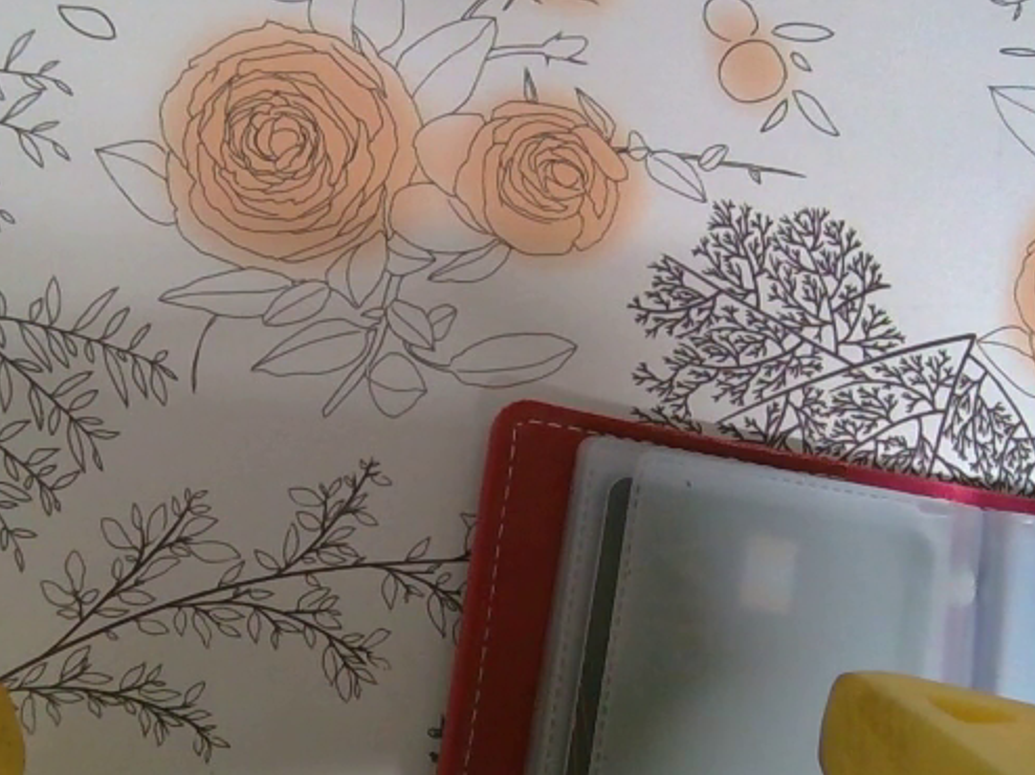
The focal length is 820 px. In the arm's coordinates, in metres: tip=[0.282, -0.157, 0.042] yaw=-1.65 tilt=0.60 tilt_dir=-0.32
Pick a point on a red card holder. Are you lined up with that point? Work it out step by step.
Red card holder: pixel (537, 436)
Where the gripper would land if it went straight down: (391, 669)
Gap right in the picture ≈ 0.023 m
Gap up in the picture ≈ 0.035 m
Picture right, in the arm's axes = (cos(yaw), sin(yaw)) = (cos(-1.65), sin(-1.65)) = (-0.079, -0.997)
Picture up, in the arm's axes = (-sin(yaw), cos(yaw)) = (0.997, -0.079)
Move = gap right · picture right + gap up · picture up = 0.023 · (-0.079, -0.997) + 0.035 · (0.997, -0.079) = (0.033, -0.026) m
New position = tip + move = (0.282, -0.157) + (0.033, -0.026) = (0.315, -0.183) m
Length of the move = √(0.033² + (-0.026)²) = 0.042 m
Lined up (within 0.02 m)? 0.042 ≥ 0.02, so no
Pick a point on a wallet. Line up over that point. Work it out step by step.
Wallet: pixel (677, 587)
Where the gripper would land if it went straight down: (391, 669)
Gap right in the picture ≈ 0.045 m
Gap up in the picture ≈ 0.011 m
Picture right, in the arm's axes = (cos(yaw), sin(yaw)) = (cos(-1.65), sin(-1.65)) = (-0.079, -0.997)
Picture up, in the arm's axes = (-sin(yaw), cos(yaw)) = (0.997, -0.079)
Move = gap right · picture right + gap up · picture up = 0.045 · (-0.079, -0.997) + 0.011 · (0.997, -0.079) = (0.007, -0.046) m
New position = tip + move = (0.282, -0.157) + (0.007, -0.046) = (0.289, -0.203) m
Length of the move = √(0.007² + (-0.046)²) = 0.047 m
Already lined up (within 0.02 m)? 0.047 ≥ 0.02, so no
